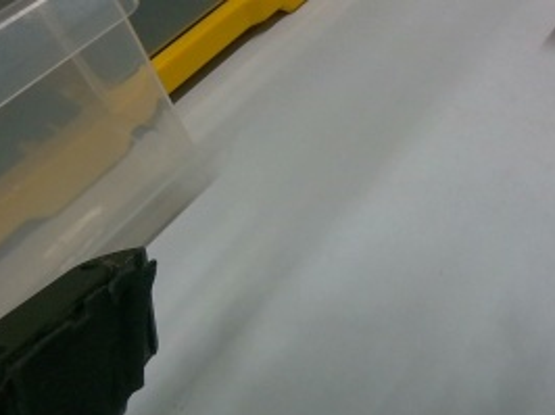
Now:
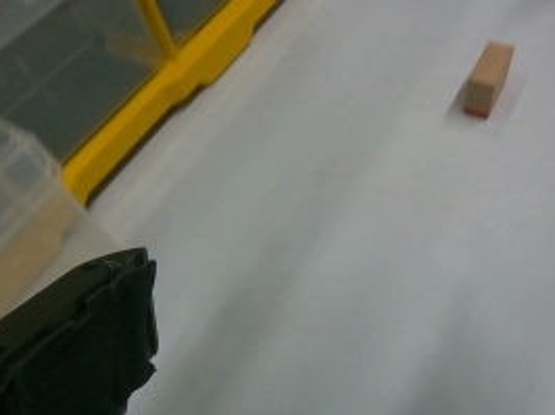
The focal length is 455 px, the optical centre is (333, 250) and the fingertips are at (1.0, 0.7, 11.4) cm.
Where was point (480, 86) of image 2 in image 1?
out of view
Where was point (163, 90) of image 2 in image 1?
[245, 6]
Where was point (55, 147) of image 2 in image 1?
[142, 40]
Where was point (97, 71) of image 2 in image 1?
out of view
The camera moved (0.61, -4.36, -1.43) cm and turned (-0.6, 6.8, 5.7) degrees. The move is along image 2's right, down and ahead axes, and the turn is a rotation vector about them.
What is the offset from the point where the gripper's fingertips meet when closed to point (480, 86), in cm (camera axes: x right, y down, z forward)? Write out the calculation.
In image 1: out of view, so can't triangulate
Depth by eye ~ 24.2 cm
Right of the camera = (x - centre x) * depth / focal length = (480 - 333) * 24.2 / 455 = 7.8 cm
Down from the camera = (y - centre y) * depth / focal length = (86 - 250) * 24.2 / 455 = -8.7 cm
Offset = (right, down, depth) - fingertips = (7.8, -8.7, 24.2) - (1.0, 0.7, 11.4) = (6.8, -9.4, 12.8) cm
Between the fingers? no
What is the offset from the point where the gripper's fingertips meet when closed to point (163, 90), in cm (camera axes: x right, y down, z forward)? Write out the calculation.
In image 1: (245, 6)
Lens distortion: small
Corrected for the turn = (245, 6) rotated by (0.6, -6.8, -5.7) degrees = (161, 4)
Shift in y = 4 - 90 = -86 px
Pixels from centre = 4 - 250 = -246 px
Depth = (focal length * move down - pixels from centre * move ahead) / shift = (455 * (-4.36) - (-246) * (-1.43)) / (-86) = (-1983.8 - 351.78) / (-86) = -2335.58 / (-86) = 27.2 cm
Right of the camera = (x - centre x) * depth / focal length = (163 - 333) * 27.2 / 455 = -10.2 cm
Down from the camera = (y - centre y) * depth / focal length = (90 - 250) * 27.2 / 455 = -9.6 cm
Offset = (right, down, depth) - fingertips = (-10.2, -9.6, 27.2) - (1.0, 0.7, 11.4) = (-11.2, -10.3, 15.8) cm
Between the fingers? no
